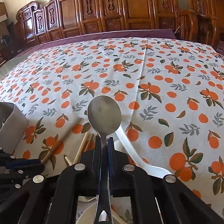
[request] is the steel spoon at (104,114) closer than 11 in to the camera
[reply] Yes.
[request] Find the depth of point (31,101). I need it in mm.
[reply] 310 mm.
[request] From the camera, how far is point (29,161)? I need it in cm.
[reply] 16.1 cm.
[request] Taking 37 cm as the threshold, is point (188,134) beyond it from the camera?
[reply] No.
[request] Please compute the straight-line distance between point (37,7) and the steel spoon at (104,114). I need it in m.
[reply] 1.812 m.
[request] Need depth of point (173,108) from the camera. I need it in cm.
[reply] 22.4 cm.
